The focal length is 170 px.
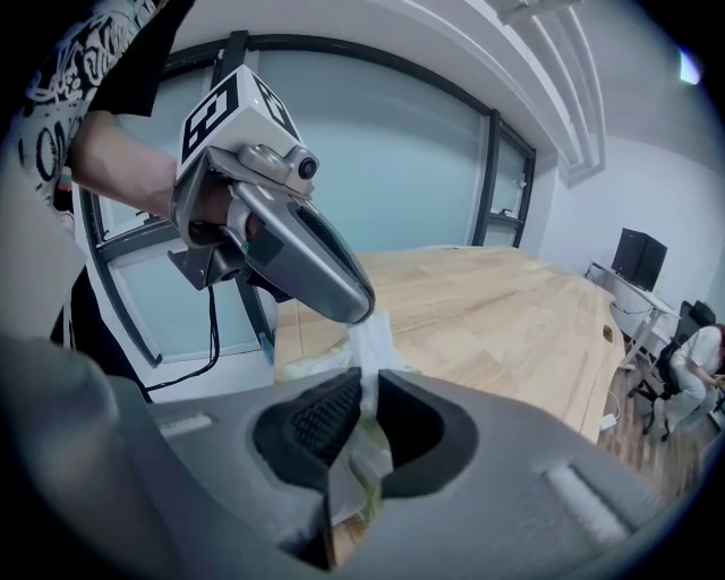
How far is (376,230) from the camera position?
3.184ft

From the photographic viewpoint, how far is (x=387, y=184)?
33.97 inches

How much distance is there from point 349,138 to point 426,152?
0.482 m

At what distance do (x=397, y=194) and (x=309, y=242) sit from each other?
3.234ft

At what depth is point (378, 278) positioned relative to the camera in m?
0.429

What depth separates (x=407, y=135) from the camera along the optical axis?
760 mm

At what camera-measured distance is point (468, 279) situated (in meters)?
0.444

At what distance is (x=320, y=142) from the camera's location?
644 millimetres

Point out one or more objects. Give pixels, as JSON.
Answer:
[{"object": "pack", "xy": [303, 365]}, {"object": "white wet wipe", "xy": [373, 337]}]

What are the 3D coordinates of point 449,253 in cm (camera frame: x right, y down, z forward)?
(34.9, -13.7, 66.9)

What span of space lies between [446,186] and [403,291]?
3.457 ft

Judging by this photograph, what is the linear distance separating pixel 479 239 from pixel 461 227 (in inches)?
7.68

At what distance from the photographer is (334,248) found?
5.00 inches

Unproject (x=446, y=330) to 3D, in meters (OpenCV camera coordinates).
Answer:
(0.133, 0.073, 0.261)

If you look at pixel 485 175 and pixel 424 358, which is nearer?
pixel 424 358

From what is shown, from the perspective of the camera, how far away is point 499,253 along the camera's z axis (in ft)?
2.476

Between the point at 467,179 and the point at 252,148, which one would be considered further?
the point at 467,179

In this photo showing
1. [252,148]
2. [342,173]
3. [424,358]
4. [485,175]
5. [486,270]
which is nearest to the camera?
[252,148]
